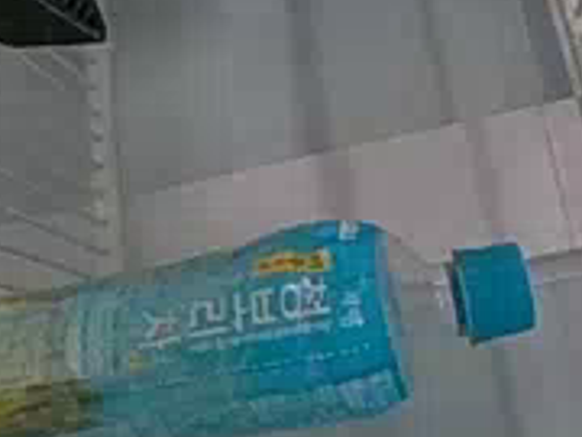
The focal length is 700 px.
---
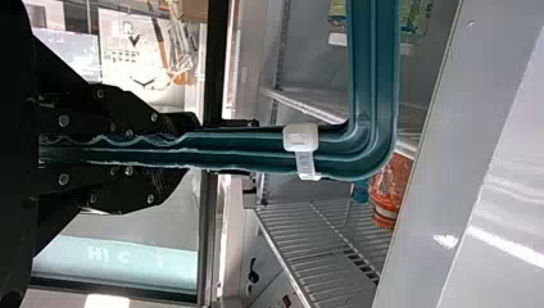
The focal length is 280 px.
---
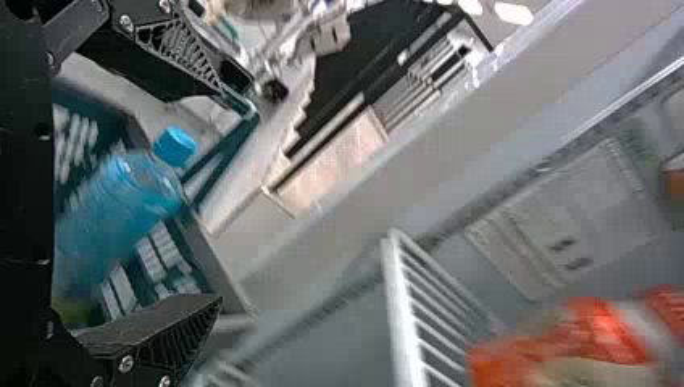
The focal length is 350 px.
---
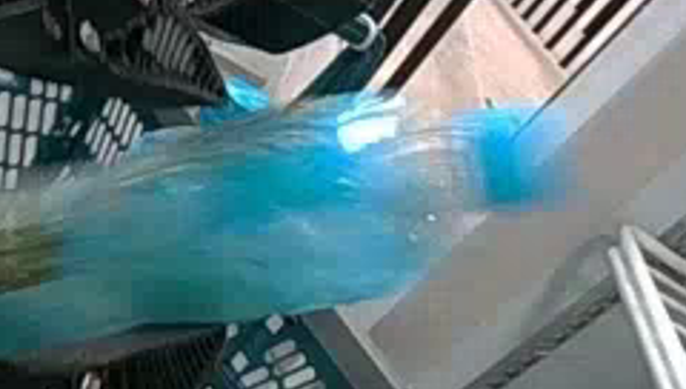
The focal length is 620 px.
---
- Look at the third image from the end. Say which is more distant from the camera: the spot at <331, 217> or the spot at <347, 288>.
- The spot at <331, 217>, by depth.
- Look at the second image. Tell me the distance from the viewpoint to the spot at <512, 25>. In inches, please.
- It's 4.8 in away.
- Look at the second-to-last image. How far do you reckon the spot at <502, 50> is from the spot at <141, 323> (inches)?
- My estimate is 11.0 in.
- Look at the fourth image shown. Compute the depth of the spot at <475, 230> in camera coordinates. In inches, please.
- 12.2 in, roughly.
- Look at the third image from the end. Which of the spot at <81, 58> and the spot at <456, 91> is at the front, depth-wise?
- the spot at <456, 91>
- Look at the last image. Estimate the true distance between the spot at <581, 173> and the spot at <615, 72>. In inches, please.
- Looks like 1.9 in.
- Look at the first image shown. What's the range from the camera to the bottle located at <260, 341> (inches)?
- I'd estimate 8.4 in.
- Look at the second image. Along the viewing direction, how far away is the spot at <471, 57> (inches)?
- That's 5.4 in.
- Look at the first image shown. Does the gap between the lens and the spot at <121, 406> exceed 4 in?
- Yes.
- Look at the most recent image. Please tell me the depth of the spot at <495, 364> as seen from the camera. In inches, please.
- Approximately 14.6 in.
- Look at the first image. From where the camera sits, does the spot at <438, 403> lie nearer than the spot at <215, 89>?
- Yes.
